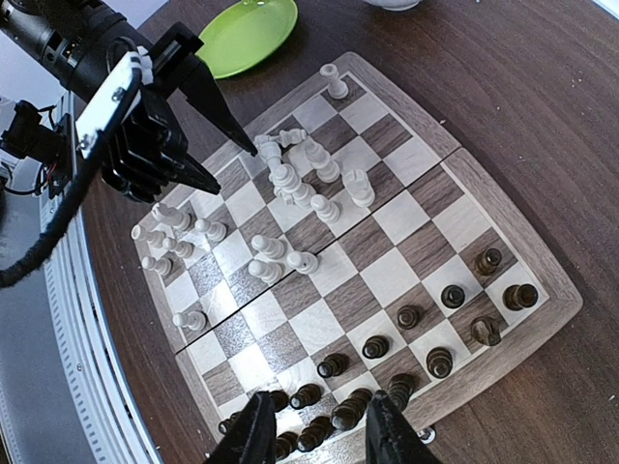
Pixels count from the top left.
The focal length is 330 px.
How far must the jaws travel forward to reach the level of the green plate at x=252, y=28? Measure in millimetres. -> about 370 millimetres
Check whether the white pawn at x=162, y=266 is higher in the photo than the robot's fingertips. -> yes
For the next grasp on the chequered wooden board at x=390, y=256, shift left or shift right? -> right
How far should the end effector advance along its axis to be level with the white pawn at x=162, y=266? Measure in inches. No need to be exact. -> about 7 inches
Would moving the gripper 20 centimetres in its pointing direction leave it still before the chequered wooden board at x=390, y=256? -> no
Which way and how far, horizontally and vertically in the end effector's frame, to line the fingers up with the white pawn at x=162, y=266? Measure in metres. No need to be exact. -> left by 0.14 metres and down by 0.05 metres
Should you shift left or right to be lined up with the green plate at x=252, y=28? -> left
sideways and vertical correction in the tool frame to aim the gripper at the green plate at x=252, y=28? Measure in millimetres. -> left by 81 millimetres and up by 177 millimetres
